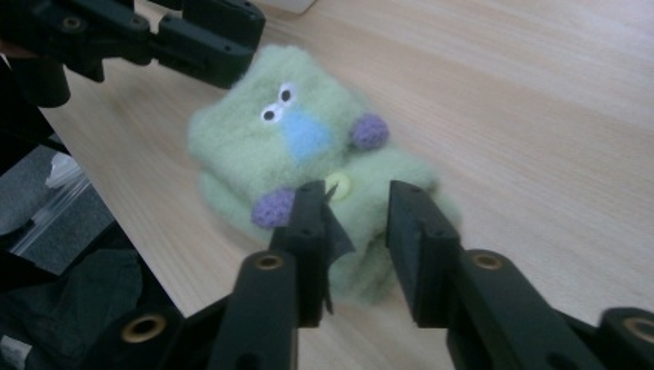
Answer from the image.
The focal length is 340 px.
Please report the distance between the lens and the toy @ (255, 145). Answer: 14.1 cm.
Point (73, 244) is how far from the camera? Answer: The camera is 113.4 cm from point (73, 244).
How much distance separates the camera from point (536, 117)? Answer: Looks like 15.1 cm.
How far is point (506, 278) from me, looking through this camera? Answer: Estimated at 6.6 cm.
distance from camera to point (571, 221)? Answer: Roughly 12.9 cm from the viewpoint.
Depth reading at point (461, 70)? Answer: It's about 17.4 cm away.
